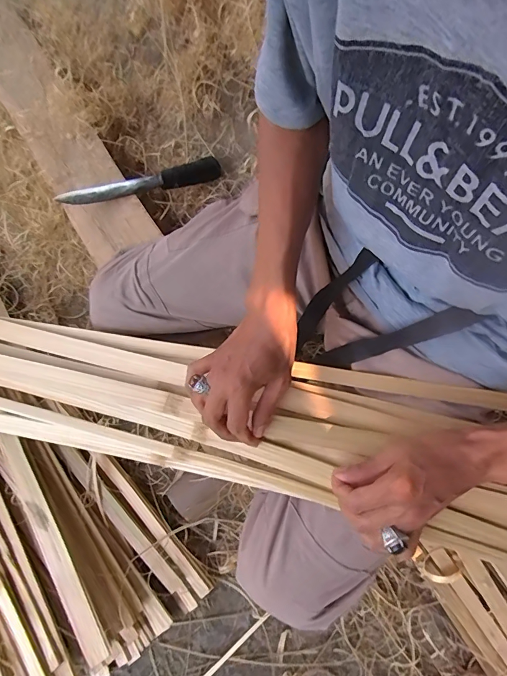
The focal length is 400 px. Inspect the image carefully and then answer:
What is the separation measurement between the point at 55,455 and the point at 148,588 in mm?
253

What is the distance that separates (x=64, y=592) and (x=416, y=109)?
0.682 metres

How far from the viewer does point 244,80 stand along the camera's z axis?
85.4 cm

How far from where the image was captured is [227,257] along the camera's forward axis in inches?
19.65

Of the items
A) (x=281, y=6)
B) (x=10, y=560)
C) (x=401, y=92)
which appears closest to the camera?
(x=401, y=92)

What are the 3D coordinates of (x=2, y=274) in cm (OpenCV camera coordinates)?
(-47.0, -11.8, 74.3)

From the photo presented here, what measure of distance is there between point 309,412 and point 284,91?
0.317 m

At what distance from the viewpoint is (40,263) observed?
738 mm

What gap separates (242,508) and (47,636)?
0.331 metres

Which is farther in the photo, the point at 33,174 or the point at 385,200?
the point at 33,174

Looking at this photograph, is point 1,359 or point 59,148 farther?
point 59,148

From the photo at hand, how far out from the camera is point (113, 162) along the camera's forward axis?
0.735m

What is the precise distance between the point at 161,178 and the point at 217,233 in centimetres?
32.6

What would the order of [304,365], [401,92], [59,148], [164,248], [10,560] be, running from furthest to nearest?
[59,148], [10,560], [164,248], [304,365], [401,92]

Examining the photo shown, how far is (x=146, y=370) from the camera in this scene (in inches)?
19.61

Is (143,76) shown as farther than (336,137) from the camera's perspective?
Yes

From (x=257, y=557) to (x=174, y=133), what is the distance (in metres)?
0.798

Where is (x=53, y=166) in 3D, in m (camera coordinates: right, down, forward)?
(-0.372, -0.319, 0.737)

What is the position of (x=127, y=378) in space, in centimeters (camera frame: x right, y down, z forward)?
(-15.8, 5.0, 49.8)

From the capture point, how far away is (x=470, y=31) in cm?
19.3

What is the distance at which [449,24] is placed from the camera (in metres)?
0.199

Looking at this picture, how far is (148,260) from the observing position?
529mm

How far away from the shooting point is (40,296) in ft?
2.436
